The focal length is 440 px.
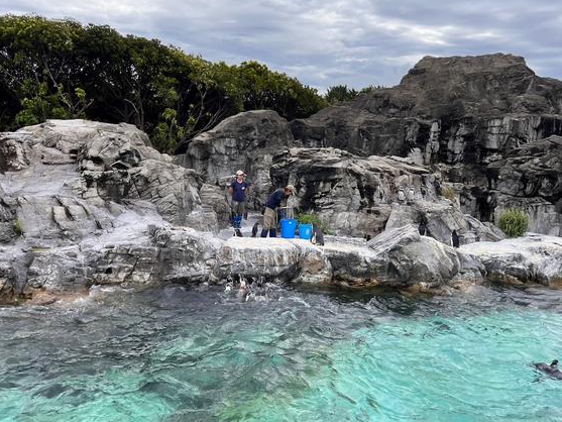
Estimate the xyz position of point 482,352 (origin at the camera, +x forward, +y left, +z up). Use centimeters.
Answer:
(907, -410, -288)

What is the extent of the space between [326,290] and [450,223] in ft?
26.1

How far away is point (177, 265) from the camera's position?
12.0 metres

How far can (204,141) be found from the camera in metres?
26.8

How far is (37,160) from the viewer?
49.8 ft

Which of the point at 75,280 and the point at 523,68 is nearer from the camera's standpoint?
the point at 75,280

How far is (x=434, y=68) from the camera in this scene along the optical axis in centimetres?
3748

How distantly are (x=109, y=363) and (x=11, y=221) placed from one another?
640 centimetres

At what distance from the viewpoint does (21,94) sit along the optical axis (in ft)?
89.3

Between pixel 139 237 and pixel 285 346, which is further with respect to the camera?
pixel 139 237

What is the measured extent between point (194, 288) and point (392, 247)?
19.3ft

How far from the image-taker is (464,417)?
6.70m

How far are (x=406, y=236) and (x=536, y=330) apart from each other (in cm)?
415

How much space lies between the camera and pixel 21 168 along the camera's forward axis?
14607mm

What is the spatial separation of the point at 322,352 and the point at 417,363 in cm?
180

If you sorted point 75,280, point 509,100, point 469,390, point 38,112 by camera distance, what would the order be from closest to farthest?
1. point 469,390
2. point 75,280
3. point 38,112
4. point 509,100

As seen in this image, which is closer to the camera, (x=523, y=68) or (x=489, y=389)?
(x=489, y=389)

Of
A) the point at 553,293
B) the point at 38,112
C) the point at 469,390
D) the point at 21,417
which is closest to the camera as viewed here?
the point at 21,417

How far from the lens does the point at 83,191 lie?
13.9m

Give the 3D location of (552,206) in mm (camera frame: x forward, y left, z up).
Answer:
(22948, -13997, 242)

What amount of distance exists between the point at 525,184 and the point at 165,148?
21731 millimetres

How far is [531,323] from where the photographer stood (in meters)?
10.8

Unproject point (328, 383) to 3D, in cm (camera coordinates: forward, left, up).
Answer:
(752, -80, -290)
